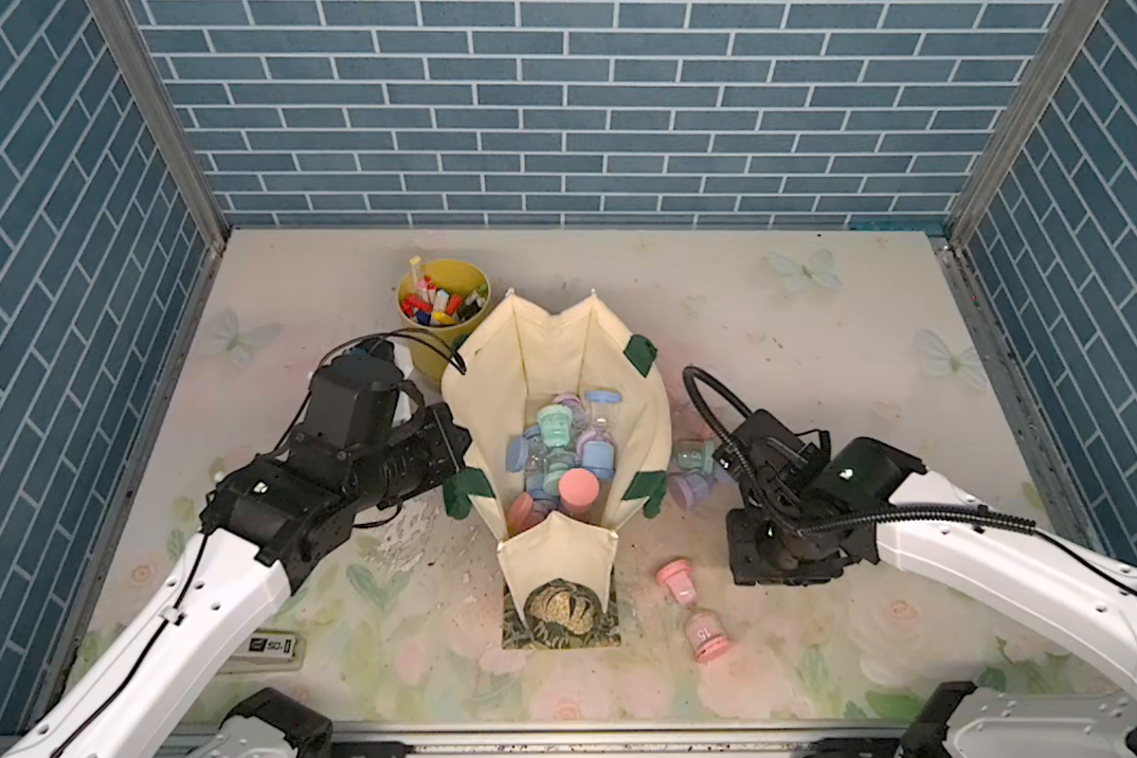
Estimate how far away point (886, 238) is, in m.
1.250
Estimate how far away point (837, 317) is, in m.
1.135
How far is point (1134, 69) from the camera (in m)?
0.900
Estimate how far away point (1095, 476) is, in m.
0.971
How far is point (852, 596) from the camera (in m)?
0.876
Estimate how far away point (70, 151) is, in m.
0.907
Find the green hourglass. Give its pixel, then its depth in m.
(555, 419), 0.928 m
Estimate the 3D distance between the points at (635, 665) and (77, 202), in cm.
82.6
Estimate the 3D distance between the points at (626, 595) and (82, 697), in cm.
56.5
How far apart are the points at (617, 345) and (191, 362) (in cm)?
61.1
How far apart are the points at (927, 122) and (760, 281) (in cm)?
32.5
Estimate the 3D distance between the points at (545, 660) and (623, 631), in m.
0.089
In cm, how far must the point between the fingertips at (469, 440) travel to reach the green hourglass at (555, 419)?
17.1
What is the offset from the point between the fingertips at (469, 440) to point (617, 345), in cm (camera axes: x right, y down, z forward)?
15.4, -9.0, 8.1
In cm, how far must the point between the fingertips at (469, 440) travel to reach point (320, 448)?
22.5
